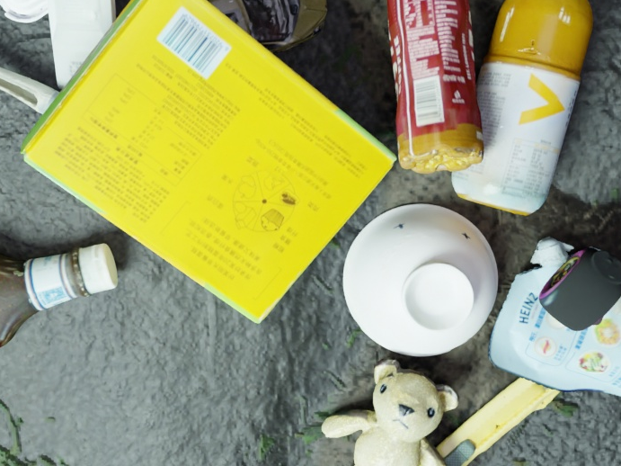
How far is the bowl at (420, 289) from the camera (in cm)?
60.6
